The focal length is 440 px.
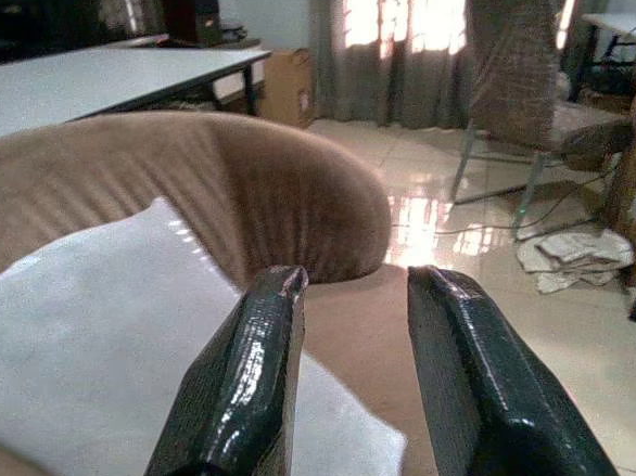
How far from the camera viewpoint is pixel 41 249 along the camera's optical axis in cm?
37.2

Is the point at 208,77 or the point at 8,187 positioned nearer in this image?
the point at 8,187

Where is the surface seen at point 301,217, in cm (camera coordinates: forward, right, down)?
(82.4, -3.1, -3.8)

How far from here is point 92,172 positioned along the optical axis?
0.608 m

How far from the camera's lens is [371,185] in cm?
86.5

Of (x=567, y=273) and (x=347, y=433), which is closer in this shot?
(x=347, y=433)

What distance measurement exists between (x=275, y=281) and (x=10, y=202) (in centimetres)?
55.4

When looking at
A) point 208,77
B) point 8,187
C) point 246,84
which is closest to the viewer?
point 8,187

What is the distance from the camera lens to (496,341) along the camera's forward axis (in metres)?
0.067

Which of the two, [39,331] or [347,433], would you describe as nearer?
[39,331]

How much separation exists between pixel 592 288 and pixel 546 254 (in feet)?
0.586

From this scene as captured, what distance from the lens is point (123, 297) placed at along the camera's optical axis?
14.08 inches

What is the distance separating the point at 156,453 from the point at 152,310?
323 millimetres

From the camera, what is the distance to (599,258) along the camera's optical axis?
1.405 meters

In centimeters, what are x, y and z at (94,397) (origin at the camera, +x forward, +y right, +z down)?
(32.0, -16.2, 11.6)

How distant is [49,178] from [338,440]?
1.555 ft

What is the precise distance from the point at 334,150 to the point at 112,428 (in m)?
0.644

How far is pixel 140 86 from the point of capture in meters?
0.921

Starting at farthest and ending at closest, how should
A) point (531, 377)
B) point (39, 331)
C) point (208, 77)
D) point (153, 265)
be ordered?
point (208, 77)
point (153, 265)
point (39, 331)
point (531, 377)

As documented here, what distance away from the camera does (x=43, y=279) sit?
34.4 centimetres

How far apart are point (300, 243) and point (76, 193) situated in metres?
0.390

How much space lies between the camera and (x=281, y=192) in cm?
81.0

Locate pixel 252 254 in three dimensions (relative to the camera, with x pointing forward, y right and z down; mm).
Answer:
(808, -119, 30)
